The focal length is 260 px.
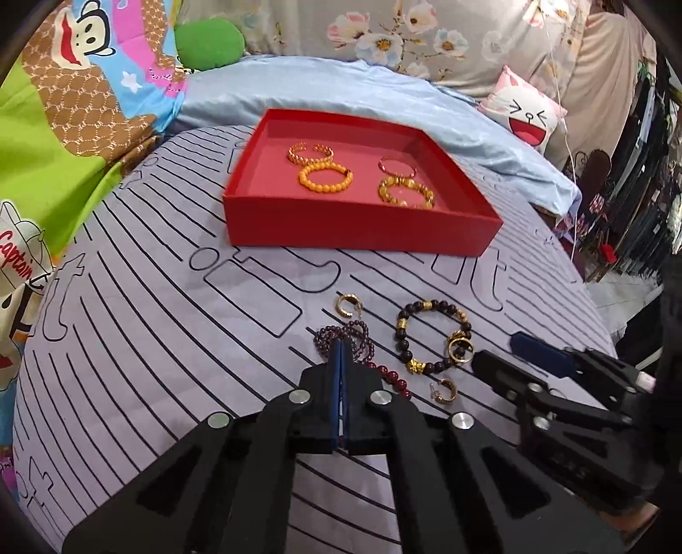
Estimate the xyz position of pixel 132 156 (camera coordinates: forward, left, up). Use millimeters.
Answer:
(281, 325, 189)

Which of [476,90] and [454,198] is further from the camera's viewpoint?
[476,90]

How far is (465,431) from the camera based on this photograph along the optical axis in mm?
60

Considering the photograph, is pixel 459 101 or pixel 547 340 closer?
pixel 547 340

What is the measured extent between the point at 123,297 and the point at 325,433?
0.186m

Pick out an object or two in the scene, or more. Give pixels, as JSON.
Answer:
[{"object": "purple bead bracelet", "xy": [362, 337]}]

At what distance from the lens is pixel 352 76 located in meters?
0.728

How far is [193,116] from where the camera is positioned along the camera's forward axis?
1.267 ft

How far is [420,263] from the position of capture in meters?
0.225

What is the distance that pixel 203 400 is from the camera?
12.6 centimetres

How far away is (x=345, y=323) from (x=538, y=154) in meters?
1.086

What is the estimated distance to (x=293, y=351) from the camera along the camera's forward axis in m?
0.158

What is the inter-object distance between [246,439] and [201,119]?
0.543 meters

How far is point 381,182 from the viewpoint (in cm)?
29.1

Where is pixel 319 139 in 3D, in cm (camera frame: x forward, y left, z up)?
(35.4, 3.1, 20.7)

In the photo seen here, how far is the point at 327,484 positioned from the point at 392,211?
18.5 cm

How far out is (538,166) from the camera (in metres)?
0.553

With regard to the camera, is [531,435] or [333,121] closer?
[531,435]
